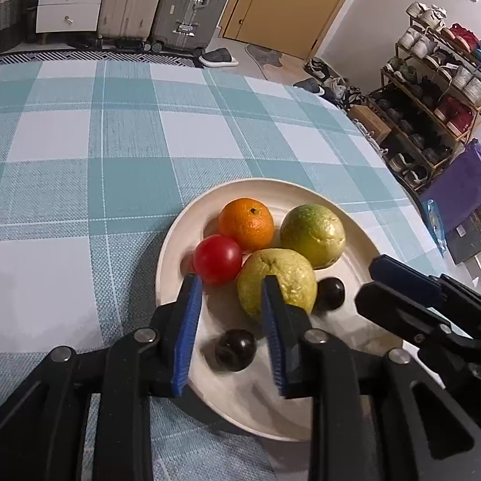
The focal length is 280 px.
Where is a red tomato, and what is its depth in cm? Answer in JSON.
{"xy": [218, 256], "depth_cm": 16.6}
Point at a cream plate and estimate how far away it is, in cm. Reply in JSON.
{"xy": [245, 398], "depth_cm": 13.8}
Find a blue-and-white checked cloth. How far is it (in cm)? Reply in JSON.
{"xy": [30, 190], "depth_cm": 17.3}
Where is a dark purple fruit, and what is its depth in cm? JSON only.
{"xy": [235, 346], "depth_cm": 13.9}
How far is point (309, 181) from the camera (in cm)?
29.9
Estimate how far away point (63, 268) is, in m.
0.15
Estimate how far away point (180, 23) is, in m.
1.23
